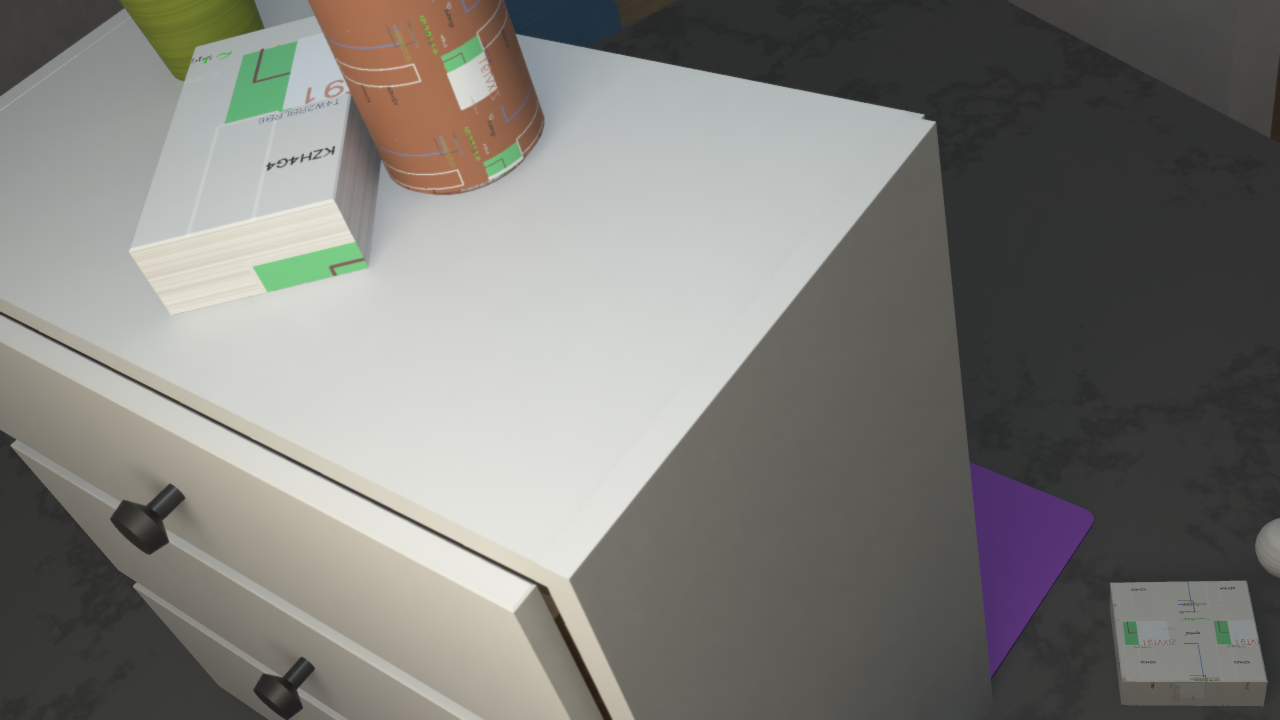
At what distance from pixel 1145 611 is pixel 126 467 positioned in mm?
601

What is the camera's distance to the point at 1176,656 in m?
0.795

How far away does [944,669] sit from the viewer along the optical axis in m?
0.733

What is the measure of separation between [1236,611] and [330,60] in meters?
0.619

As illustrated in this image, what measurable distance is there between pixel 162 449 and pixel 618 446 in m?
0.227

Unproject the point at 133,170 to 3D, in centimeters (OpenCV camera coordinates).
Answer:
(-24.9, -9.3, 64.8)

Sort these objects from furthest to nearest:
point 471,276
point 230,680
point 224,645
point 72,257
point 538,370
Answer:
point 230,680 → point 224,645 → point 72,257 → point 471,276 → point 538,370

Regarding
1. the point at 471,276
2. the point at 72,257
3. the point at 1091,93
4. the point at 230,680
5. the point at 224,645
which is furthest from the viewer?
the point at 1091,93

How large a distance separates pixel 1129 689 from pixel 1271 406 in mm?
269

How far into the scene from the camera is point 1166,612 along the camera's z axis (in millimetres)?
817

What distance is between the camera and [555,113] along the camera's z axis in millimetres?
594

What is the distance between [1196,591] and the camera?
822mm

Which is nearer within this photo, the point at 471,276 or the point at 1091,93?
the point at 471,276

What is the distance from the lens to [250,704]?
0.939 metres

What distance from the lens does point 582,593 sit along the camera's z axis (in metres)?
0.416

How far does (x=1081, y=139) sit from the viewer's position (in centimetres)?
119.4

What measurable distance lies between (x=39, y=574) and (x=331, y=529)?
0.756m

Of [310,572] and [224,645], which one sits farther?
[224,645]

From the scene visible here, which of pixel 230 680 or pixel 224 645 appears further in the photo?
pixel 230 680

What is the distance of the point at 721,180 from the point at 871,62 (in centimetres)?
88.2

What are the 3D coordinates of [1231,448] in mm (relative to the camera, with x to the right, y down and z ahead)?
(415, 62, 925)

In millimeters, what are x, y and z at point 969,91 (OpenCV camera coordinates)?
(321, -261, 1283)

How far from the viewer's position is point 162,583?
0.801 m
